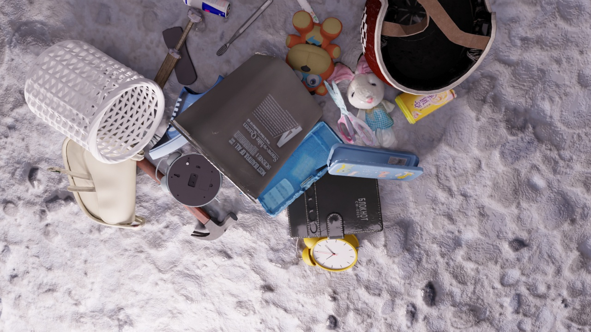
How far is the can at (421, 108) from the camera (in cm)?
86.3
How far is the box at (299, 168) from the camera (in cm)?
90.0
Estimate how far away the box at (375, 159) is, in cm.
88.9
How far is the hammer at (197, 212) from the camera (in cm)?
101.9
